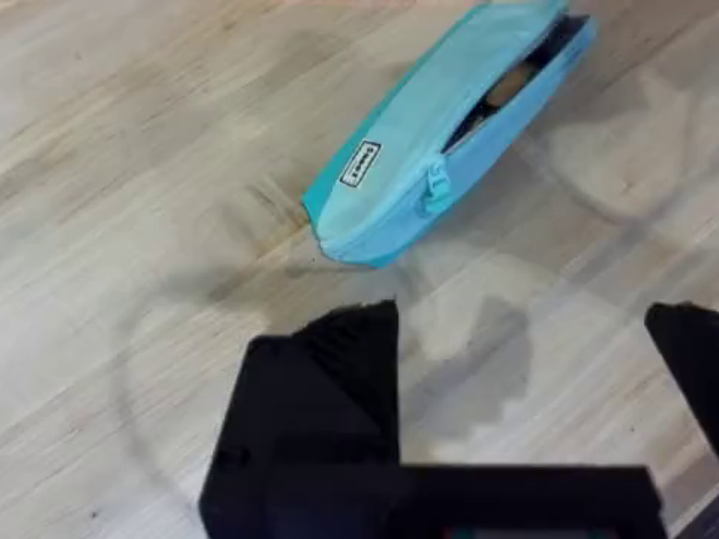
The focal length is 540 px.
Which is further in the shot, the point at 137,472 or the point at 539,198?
the point at 539,198

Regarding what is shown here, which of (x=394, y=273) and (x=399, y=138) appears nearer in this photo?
(x=399, y=138)

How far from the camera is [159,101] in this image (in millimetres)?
386

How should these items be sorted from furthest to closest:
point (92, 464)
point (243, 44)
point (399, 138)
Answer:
point (243, 44), point (92, 464), point (399, 138)

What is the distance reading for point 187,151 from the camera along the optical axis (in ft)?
1.26

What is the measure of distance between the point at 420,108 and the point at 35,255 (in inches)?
10.41

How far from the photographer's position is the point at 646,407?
0.41 meters

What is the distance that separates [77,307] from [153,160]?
0.11 metres

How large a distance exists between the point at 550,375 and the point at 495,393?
0.152 feet

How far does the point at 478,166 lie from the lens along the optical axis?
35.8 centimetres

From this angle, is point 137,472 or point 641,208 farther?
point 641,208

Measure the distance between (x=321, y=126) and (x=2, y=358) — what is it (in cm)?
25.6

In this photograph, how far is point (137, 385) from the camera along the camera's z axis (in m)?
0.37

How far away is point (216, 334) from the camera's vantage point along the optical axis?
377mm

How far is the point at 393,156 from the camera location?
331 mm

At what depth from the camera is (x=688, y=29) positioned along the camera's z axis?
0.44 m

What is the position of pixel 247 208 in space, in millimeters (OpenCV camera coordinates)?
(-77, -42, 387)

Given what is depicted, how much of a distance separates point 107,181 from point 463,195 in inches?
9.74

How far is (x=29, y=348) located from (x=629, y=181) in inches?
17.61

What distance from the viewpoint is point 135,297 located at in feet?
1.23

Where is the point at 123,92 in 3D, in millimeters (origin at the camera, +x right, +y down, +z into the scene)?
(-159, -120, 383)

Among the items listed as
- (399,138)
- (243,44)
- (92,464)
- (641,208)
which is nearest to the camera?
(399,138)

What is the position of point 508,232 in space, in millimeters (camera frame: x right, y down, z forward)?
(114, -28, 408)
